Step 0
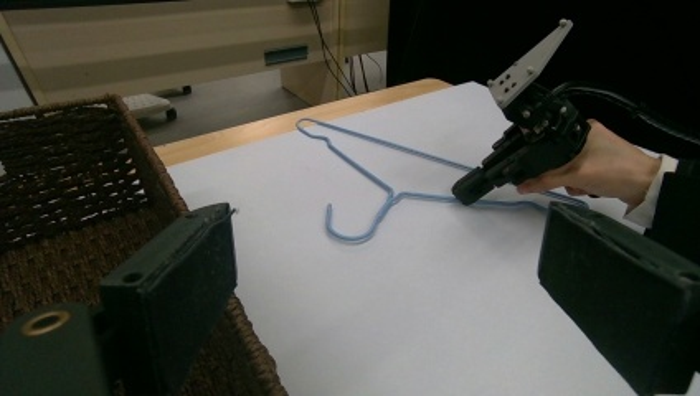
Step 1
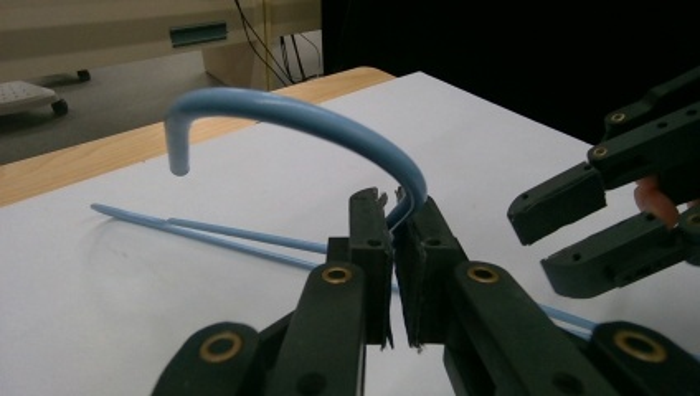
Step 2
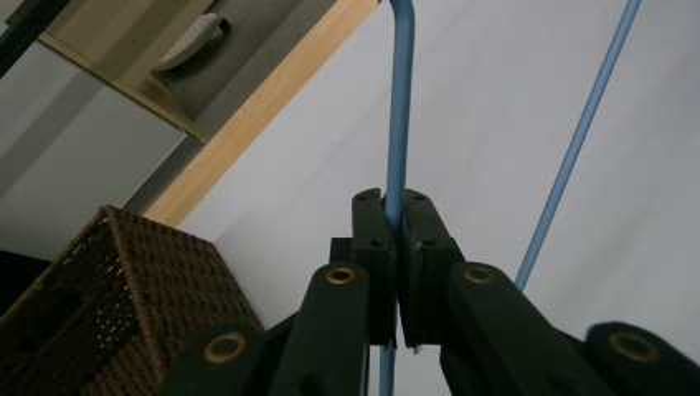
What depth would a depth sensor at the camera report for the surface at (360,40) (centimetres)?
41.2cm from the camera.
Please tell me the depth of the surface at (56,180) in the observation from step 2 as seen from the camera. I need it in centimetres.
Around 122.0cm.
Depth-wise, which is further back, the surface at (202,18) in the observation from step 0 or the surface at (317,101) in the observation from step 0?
The surface at (317,101) in the observation from step 0 is farther.
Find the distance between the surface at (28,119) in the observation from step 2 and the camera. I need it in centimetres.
108.4cm or so.
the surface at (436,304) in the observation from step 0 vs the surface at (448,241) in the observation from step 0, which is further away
The surface at (448,241) in the observation from step 0 is the more distant one.
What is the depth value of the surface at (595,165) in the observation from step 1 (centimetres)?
Its depth is about 15.4cm.
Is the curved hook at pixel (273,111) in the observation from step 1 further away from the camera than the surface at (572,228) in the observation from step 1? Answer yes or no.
no
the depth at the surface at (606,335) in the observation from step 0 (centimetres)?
Around 7.5cm.
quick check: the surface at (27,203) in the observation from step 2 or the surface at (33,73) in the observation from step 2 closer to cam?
The surface at (33,73) in the observation from step 2 sits closer.
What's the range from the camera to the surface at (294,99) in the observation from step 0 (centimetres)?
Estimated at 205.0cm.
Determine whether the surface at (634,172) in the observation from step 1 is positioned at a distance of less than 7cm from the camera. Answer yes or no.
no
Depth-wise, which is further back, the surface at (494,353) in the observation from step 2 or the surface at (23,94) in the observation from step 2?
My answer is the surface at (23,94) in the observation from step 2.
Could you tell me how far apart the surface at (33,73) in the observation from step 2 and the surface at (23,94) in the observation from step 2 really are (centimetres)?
Best guess: 7.3cm.
